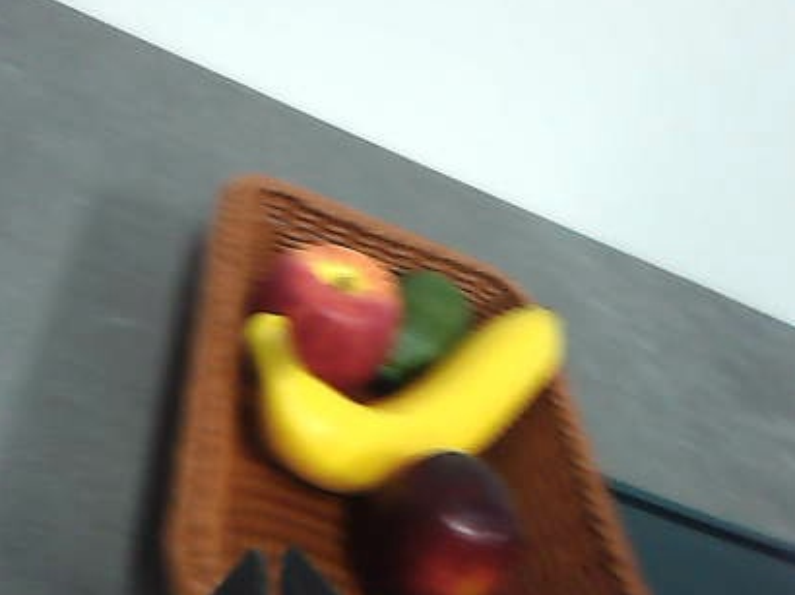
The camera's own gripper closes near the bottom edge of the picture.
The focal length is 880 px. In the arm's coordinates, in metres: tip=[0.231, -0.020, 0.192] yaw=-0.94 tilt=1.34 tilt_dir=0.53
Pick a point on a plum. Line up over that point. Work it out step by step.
Plum: at (445, 532)
Going straight down, the gripper lands: below the picture
Offset right in the picture ≈ 0.114 m
Offset up in the picture ≈ 0.152 m
Picture right, in the arm's axes = (cos(yaw), sin(yaw)) = (cos(-0.94), sin(-0.94)) = (0.590, -0.808)
Picture up, in the arm's axes = (-sin(yaw), cos(yaw)) = (0.808, 0.590)
Move = offset right × picture right + offset up × picture up = 0.114 × (0.590, -0.808) + 0.152 × (0.808, 0.590) = (0.190, -0.002) m
Target = tip + move = (0.231, -0.020) + (0.190, -0.002) = (0.421, -0.022) m
Length of the move = √(0.190² + (-0.002)²) = 0.190 m
Lined up to begin with (within 0.02 m)? 0.190 ≥ 0.02, so no
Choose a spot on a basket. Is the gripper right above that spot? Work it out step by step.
Basket: at (223, 404)
Going straight down, the gripper lands: below the picture
Offset right in the picture ≈ 0.022 m
Offset up in the picture ≈ 0.176 m
Picture right, in the arm's axes = (cos(yaw), sin(yaw)) = (cos(-0.94), sin(-0.94)) = (0.590, -0.808)
Picture up, in the arm's axes = (-sin(yaw), cos(yaw)) = (0.808, 0.590)
Move = offset right × picture right + offset up × picture up = 0.022 × (0.590, -0.808) + 0.176 × (0.808, 0.590) = (0.155, 0.086) m
Target = tip + move = (0.231, -0.020) + (0.155, 0.086) = (0.386, 0.066) m
Length of the move = √(0.155² + 0.086²) = 0.177 m
Lined up (within 0.02 m)? 0.177 ≥ 0.02, so no
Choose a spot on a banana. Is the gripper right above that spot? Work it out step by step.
Banana: at (406, 411)
Going straight down, the gripper lands: below the picture
Offset right in the picture ≈ 0.110 m
Offset up in the picture ≈ 0.225 m
Picture right, in the arm's axes = (cos(yaw), sin(yaw)) = (cos(-0.94), sin(-0.94)) = (0.590, -0.808)
Picture up, in the arm's axes = (-sin(yaw), cos(yaw)) = (0.808, 0.590)
Move = offset right × picture right + offset up × picture up = 0.110 × (0.590, -0.808) + 0.225 × (0.808, 0.590) = (0.247, 0.044) m
Target = tip + move = (0.231, -0.020) + (0.247, 0.044) = (0.478, 0.024) m
Length of the move = √(0.247² + 0.044²) = 0.251 m
Lined up (within 0.02 m)? 0.251 ≥ 0.02, so no
